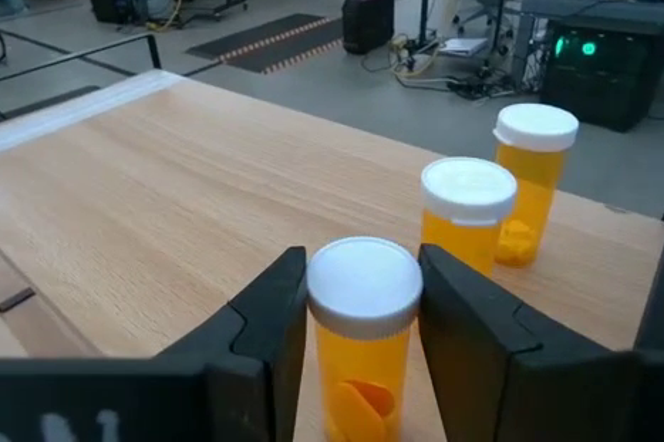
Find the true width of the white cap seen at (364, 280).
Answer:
2.3 centimetres
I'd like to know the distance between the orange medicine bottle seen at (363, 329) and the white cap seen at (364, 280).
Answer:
1.0 centimetres
